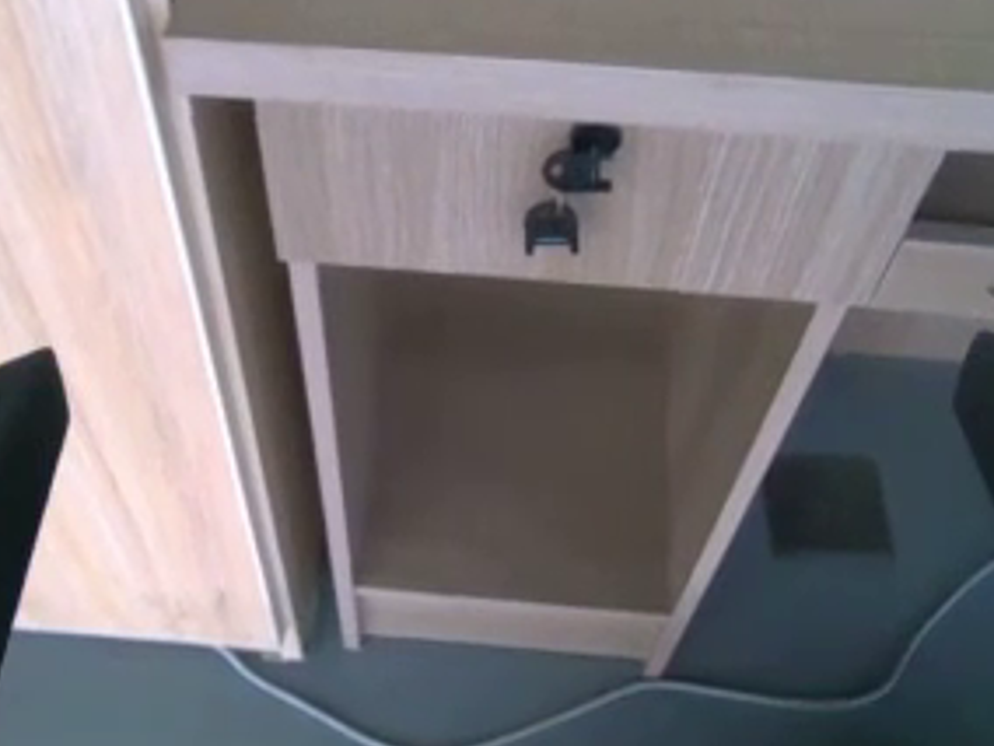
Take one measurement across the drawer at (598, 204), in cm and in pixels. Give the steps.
True size ≈ 28.9 cm
Endpoints: (269, 181), (904, 227)
Size in the image = √((904 − 269)² + (227 − 181)²) = 637 px
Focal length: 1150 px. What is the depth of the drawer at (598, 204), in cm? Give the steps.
Distance from the camera = focal length × true size ÷ size in the image = 1150 × 28.9 ÷ 637 = 52.2 cm
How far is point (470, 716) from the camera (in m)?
1.033
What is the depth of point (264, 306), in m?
0.671
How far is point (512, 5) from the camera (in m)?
0.458
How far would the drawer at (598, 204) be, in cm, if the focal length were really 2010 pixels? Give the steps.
Distance from the camera = focal length × true size ÷ size in the image = 2010 × 28.9 ÷ 637 = 91.2 cm
